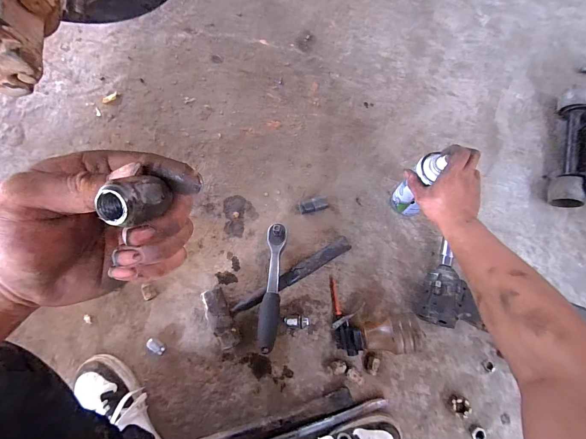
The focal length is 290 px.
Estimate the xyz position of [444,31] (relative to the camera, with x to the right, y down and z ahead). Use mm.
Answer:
(375, -466, 729)

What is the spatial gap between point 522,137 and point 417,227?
1.132ft

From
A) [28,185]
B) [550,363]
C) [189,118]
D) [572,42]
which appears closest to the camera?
[28,185]

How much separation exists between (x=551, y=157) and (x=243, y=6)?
81.0cm

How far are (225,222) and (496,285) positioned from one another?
0.472 m

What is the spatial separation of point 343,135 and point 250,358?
50.9 centimetres

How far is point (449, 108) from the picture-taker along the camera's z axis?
0.692m

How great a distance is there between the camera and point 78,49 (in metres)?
0.681

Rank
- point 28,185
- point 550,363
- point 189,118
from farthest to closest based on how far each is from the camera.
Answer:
point 189,118, point 550,363, point 28,185

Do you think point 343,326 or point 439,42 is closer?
point 343,326

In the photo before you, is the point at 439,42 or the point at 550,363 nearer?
the point at 550,363

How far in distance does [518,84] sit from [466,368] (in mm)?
668

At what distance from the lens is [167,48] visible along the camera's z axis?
0.691 metres

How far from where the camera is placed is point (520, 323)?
0.302 meters

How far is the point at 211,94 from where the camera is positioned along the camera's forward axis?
67.6cm

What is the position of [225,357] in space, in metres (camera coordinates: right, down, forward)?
(-0.130, 0.266, 0.569)

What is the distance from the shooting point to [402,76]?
0.705 metres

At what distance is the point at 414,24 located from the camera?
0.728 metres

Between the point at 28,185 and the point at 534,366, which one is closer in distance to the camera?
the point at 28,185

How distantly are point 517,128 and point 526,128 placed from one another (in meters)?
0.021

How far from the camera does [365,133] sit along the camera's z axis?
26.34 inches

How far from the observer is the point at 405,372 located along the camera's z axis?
1.897ft

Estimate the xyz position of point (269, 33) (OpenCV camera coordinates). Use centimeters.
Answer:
(-5.8, -44.7, 70.8)
